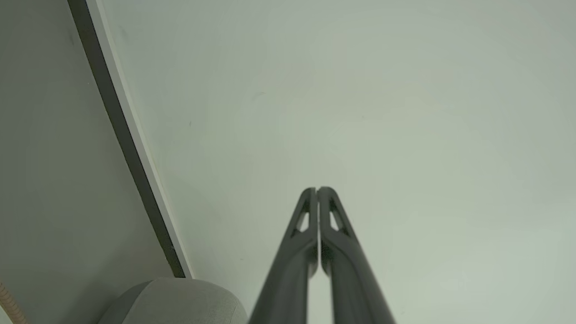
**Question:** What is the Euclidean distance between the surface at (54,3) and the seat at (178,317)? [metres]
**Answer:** Approximately 0.694 metres

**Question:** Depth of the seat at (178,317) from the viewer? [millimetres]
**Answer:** Approximately 609 millimetres

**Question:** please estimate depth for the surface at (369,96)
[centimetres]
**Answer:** Approximately 61.3 centimetres

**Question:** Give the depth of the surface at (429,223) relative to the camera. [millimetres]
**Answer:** Approximately 765 millimetres

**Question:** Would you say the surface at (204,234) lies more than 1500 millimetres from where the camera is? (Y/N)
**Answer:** N

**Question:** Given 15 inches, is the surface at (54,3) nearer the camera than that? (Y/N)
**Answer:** N

